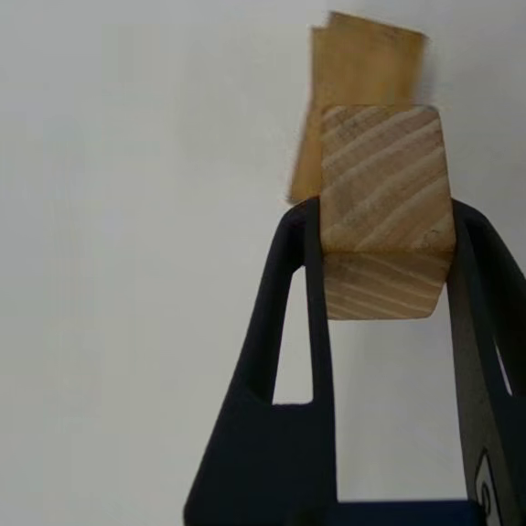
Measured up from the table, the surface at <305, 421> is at 151 mm.
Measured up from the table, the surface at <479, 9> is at 0 mm.
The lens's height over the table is 220 mm.
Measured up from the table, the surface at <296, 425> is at 152 mm.
